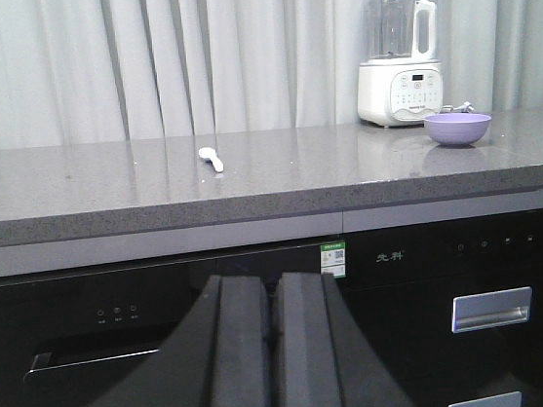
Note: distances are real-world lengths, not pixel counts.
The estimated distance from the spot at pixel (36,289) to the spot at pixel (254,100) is 82.0 cm.
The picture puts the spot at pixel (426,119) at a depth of 104.1 cm.
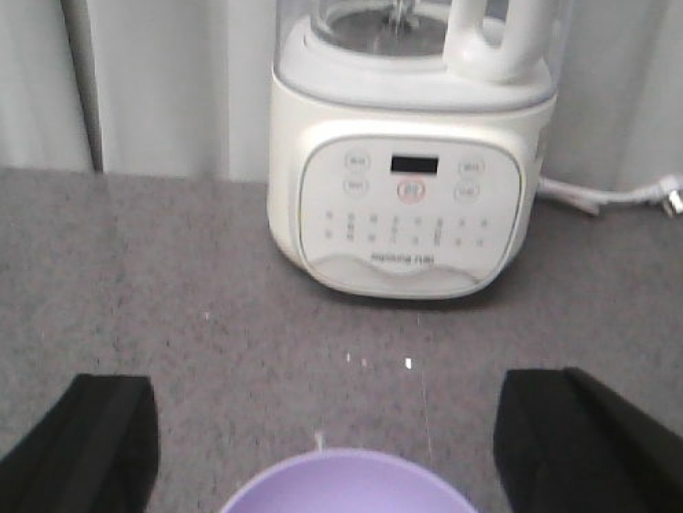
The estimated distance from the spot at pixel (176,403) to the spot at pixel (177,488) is 6.2 cm.
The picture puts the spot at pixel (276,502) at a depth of 33.0 cm.
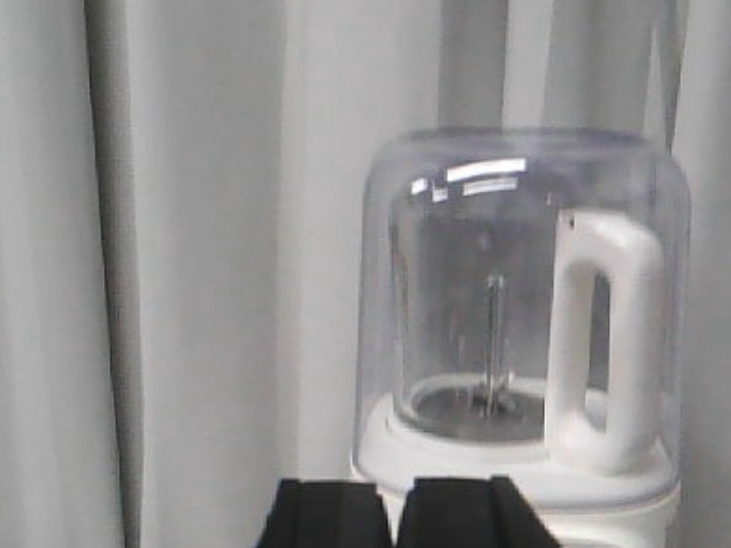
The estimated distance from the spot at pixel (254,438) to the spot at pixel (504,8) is 36.2 cm.
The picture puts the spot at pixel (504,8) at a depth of 64.7 cm.
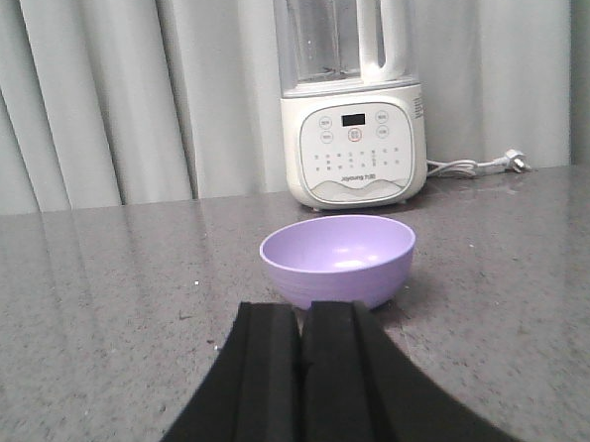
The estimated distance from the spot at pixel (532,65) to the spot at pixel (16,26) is 83.3 cm.
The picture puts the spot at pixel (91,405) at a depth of 34.4 cm.
